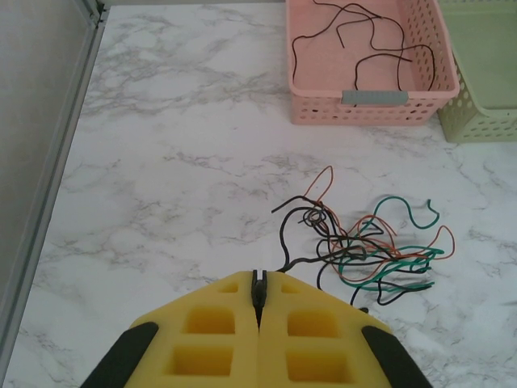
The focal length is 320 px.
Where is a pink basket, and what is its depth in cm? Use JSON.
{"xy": [325, 97], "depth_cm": 38.6}
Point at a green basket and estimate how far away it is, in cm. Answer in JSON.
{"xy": [481, 115], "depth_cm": 37.2}
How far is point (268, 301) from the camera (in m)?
0.074
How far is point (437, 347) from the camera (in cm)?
34.3
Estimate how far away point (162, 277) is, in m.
0.381
